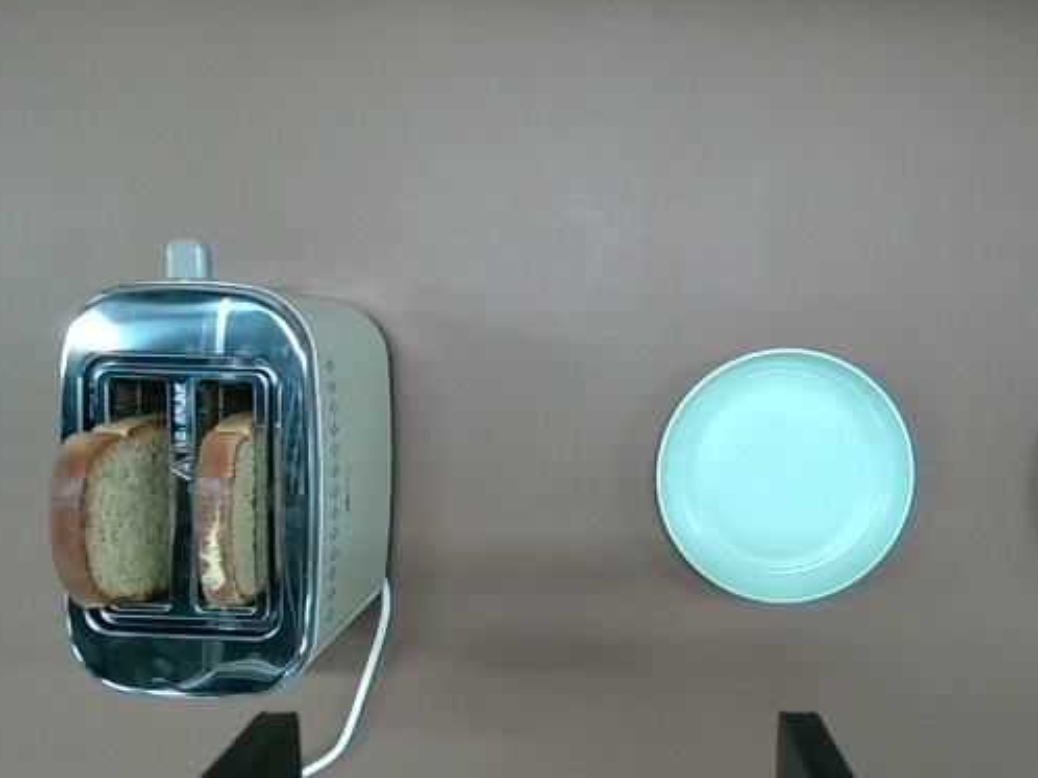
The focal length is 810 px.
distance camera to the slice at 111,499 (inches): 17.7
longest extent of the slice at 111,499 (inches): 4.0
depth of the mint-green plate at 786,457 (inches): 25.1
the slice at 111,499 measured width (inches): 2.8
